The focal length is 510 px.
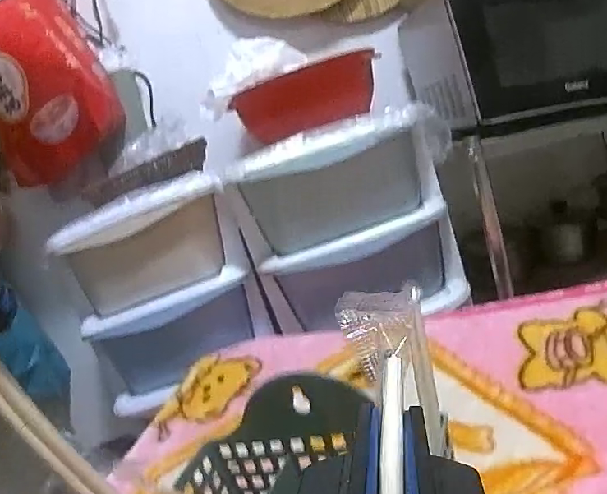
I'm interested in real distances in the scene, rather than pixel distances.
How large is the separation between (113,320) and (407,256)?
53.4 centimetres

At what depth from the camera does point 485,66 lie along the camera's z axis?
2.525 ft

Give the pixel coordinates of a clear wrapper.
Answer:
[394, 367]

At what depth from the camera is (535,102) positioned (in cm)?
76.6

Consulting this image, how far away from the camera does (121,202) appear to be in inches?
32.55

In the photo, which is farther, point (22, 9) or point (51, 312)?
point (51, 312)

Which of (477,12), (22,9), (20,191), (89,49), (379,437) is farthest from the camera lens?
(20,191)

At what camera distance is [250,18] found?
1.080 meters

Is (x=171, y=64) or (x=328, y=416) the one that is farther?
(x=171, y=64)

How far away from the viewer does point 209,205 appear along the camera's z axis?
0.867m

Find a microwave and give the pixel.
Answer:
(558, 38)

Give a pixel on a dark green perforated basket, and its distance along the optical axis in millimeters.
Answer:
(263, 457), 321 millimeters

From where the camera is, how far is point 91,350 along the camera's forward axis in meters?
1.174

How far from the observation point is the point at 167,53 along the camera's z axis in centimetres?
108.5

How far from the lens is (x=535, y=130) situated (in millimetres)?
768

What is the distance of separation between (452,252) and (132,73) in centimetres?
79.8

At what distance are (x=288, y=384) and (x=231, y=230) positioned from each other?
61.6 cm

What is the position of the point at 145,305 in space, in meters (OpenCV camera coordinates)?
(-0.282, 0.097, 0.863)

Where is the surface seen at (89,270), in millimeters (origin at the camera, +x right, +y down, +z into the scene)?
(-388, 35, 854)

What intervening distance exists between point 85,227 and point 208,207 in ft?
0.722
